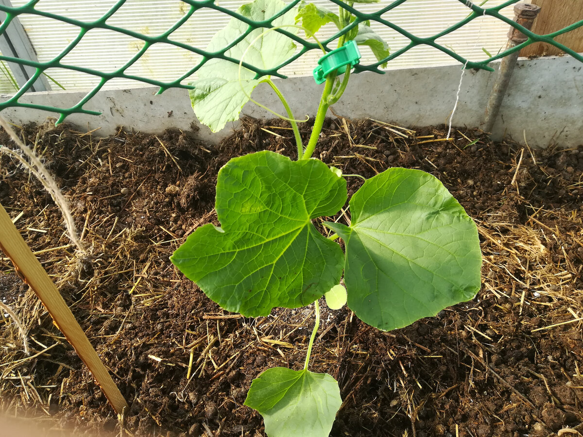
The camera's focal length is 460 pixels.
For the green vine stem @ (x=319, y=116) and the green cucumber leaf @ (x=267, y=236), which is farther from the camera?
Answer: The green vine stem.
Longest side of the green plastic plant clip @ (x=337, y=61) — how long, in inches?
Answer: ~1.4 inches.
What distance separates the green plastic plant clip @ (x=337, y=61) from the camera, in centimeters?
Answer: ~30.5 centimeters.
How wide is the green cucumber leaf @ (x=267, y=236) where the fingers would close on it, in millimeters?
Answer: ~105 millimeters.
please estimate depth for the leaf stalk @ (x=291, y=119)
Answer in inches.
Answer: ~13.1 inches.
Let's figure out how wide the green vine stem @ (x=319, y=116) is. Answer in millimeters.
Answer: ~7 millimeters.
